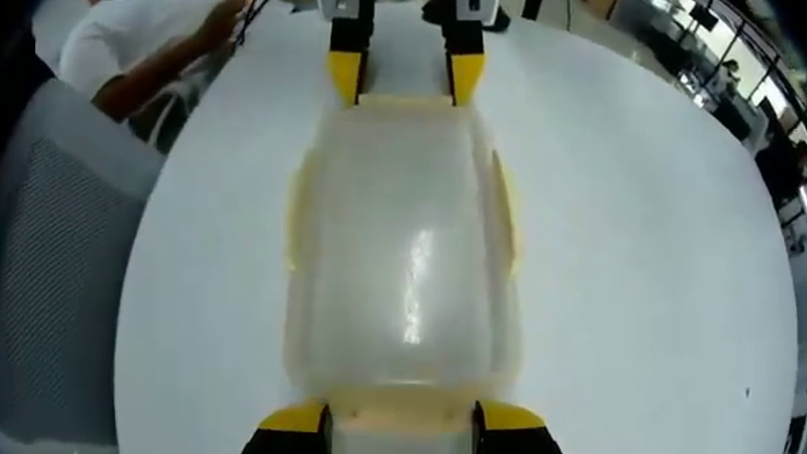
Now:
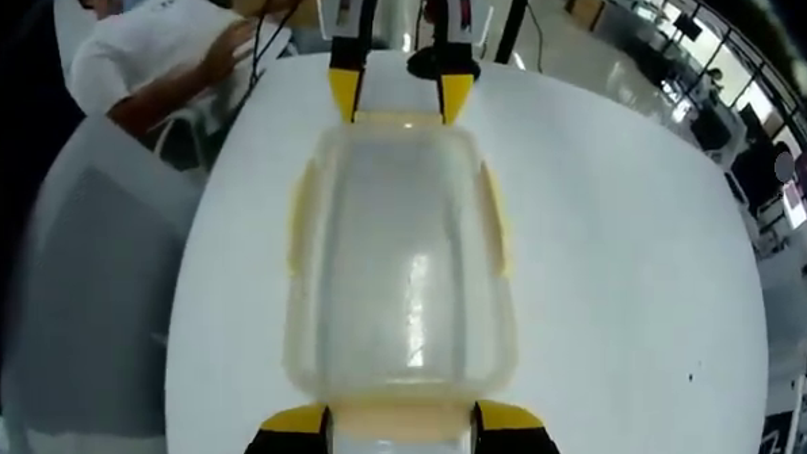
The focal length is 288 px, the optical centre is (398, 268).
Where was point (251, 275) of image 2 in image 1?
[201, 263]
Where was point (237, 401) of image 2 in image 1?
[186, 438]
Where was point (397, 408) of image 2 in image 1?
moved
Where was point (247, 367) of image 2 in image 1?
[194, 395]
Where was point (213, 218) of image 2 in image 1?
[169, 190]
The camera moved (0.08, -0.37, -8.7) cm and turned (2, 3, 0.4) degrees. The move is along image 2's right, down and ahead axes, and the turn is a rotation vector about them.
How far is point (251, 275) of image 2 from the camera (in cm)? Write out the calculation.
Match in image 1: (201, 263)
Lens distortion: too large to triangulate
Depth: about 22.4 cm
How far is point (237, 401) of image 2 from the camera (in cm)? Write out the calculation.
Match in image 1: (186, 438)
Lens distortion: too large to triangulate
Depth: about 18.8 cm
